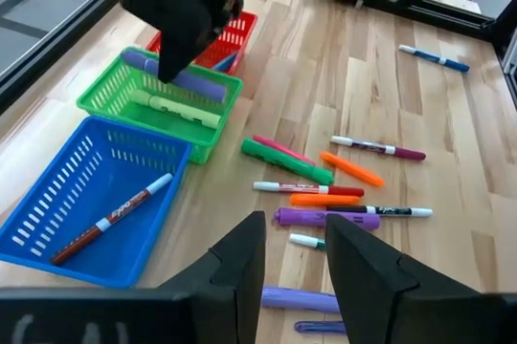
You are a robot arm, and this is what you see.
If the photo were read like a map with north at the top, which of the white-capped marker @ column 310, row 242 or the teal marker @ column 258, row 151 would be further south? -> The white-capped marker.
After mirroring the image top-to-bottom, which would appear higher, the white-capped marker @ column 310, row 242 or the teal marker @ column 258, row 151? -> The white-capped marker.
